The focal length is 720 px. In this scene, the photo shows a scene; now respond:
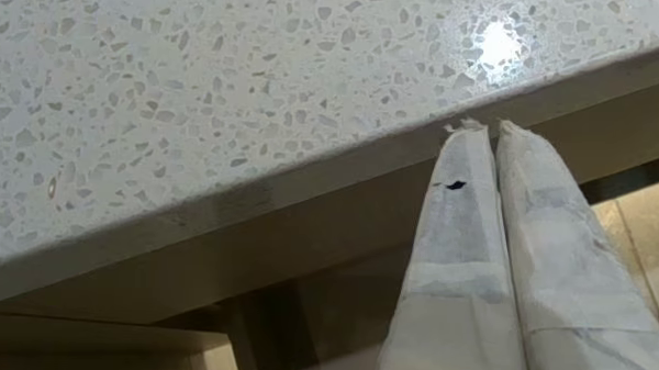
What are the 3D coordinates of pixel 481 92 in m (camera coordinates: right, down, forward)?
(0.044, -0.026, 0.200)

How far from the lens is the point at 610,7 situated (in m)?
0.199

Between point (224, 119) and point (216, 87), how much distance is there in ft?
0.034

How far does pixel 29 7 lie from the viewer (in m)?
0.236

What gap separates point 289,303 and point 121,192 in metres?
0.566

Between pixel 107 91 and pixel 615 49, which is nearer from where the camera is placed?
pixel 615 49

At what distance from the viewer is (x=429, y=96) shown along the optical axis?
20.3cm

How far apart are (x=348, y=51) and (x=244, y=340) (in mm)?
478

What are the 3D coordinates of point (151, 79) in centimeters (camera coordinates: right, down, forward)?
(-5.3, -3.2, 22.3)

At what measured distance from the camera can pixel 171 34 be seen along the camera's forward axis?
0.225 meters

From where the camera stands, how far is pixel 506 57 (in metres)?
0.201

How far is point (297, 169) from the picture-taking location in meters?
0.210

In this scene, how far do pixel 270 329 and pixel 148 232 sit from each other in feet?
1.725

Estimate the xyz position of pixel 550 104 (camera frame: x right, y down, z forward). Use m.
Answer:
(0.067, -0.025, 0.210)

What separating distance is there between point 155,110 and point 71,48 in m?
0.035

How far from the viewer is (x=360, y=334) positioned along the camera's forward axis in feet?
2.461

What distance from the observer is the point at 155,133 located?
219mm

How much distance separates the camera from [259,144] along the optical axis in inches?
8.32

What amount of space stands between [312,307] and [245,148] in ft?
1.868
